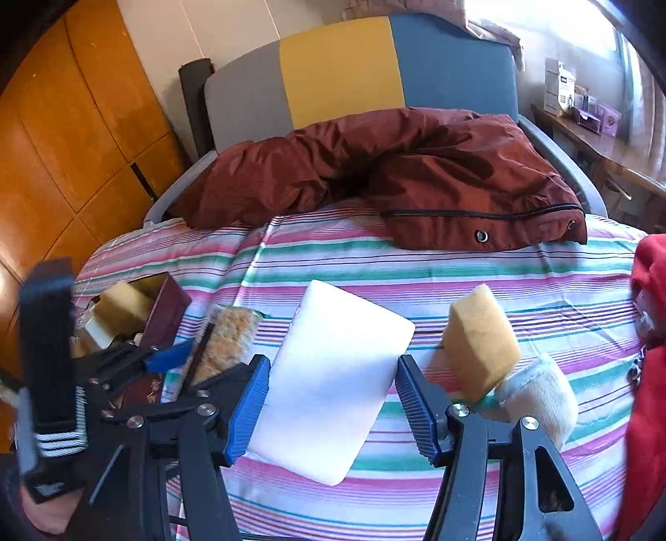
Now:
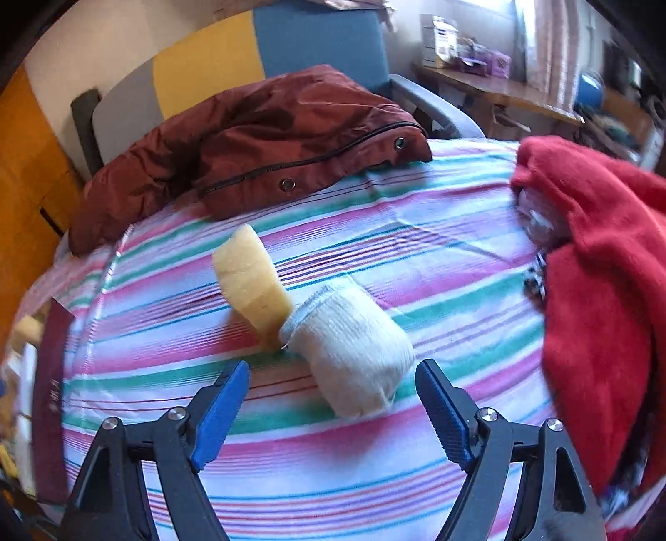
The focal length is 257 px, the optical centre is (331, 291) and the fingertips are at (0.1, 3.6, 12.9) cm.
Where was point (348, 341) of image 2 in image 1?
[555, 407]
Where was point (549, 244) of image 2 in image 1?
[647, 341]
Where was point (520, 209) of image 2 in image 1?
[635, 304]
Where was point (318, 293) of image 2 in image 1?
[535, 363]
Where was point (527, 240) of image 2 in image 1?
[635, 334]
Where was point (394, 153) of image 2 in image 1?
[563, 232]
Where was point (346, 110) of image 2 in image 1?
[531, 175]
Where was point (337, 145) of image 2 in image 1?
[521, 208]
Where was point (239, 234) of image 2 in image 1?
[483, 293]
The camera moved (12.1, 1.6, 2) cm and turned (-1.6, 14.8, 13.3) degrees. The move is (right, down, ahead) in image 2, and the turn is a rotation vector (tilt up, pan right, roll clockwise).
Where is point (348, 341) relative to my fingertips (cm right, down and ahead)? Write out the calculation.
Match in image 1: (555, 407)
Lens distortion: too large to triangulate
Estimated depth ~ 12.4 cm
Right of the camera = (x - centre x) * depth / focal length = (348 - 331) * 12.4 / 257 = 0.8 cm
Down from the camera = (y - centre y) * depth / focal length = (341 - 291) * 12.4 / 257 = 2.4 cm
From the fingertips = (right, down, depth) - fingertips = (0.8, 2.4, 12.4) - (0.1, 3.6, 12.9) = (0.7, -1.2, -0.5) cm
Would the fingertips close on that exact spot? maybe
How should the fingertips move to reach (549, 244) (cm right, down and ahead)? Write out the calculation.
Match in image 1: (647, 341)
Lens distortion: too large to triangulate
Estimated depth ~ 16.7 cm
Right of the camera ~ 19.8 cm
Down from the camera ~ -4.3 cm
From the fingertips = (right, down, depth) - fingertips = (19.8, -4.3, 16.7) - (0.1, 3.6, 12.9) = (19.7, -7.9, 3.8) cm
Would the fingertips close on that exact spot? no
